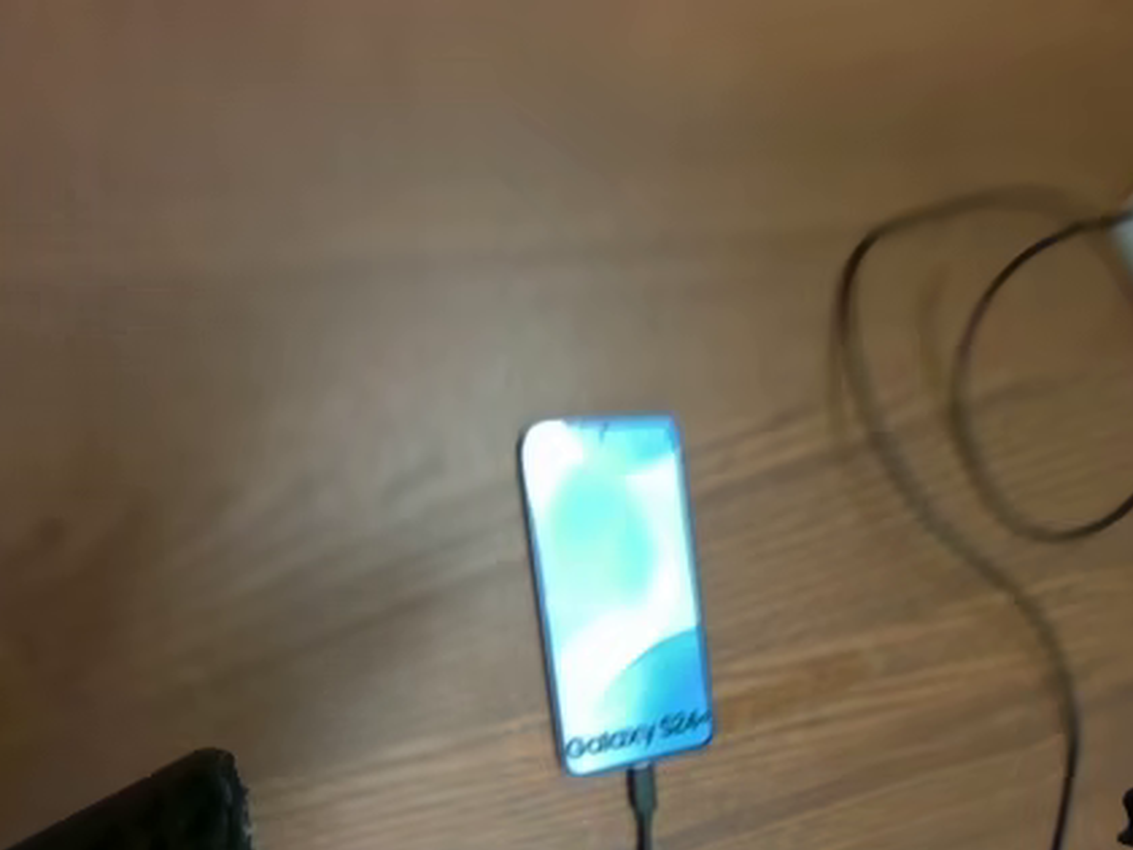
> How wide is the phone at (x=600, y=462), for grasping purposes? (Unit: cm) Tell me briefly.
The physical width of the phone at (x=600, y=462) comes out to 7.6 cm.
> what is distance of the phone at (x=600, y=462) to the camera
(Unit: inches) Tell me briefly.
The camera sees the phone at (x=600, y=462) at a depth of 15.9 in.
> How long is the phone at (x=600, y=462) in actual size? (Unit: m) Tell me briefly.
The physical length of the phone at (x=600, y=462) comes to roughly 0.159 m.
